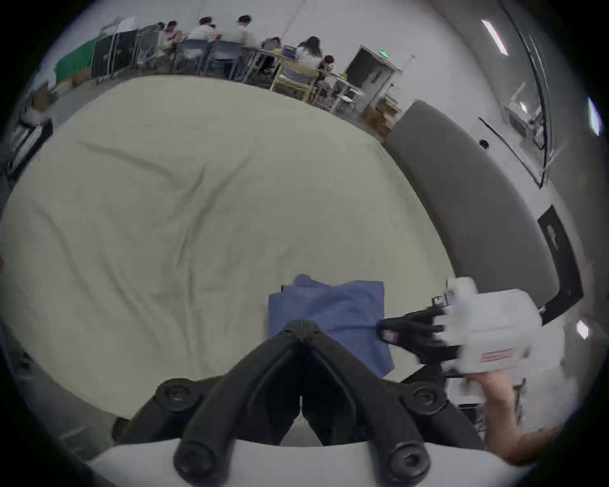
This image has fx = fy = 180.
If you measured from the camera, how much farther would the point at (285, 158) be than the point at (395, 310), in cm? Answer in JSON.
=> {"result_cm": 10.7}
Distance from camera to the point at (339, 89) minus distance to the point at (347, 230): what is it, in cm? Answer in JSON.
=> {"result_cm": 232.2}
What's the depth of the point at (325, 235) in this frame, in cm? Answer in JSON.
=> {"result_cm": 39.7}
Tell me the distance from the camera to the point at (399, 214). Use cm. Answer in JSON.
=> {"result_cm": 64.0}
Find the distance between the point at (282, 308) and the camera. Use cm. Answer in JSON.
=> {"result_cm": 26.3}
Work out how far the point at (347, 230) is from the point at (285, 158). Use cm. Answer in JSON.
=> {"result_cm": 27.4}
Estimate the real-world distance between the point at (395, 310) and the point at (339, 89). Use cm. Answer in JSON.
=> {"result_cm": 414.3}
